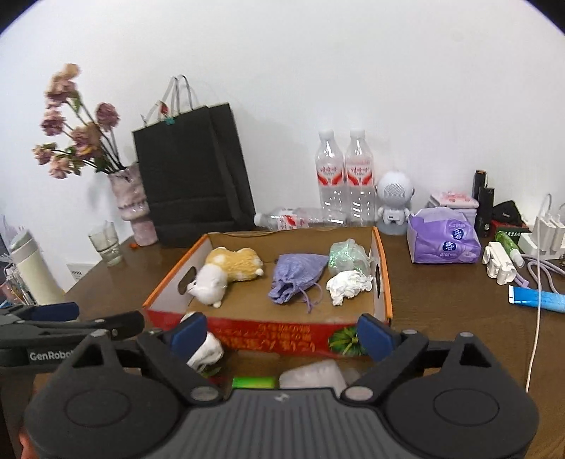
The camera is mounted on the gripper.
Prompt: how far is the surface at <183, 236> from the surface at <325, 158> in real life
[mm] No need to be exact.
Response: 393 mm

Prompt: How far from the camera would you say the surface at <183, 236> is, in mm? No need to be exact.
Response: 637 mm

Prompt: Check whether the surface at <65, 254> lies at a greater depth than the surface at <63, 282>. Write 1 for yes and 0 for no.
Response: 0

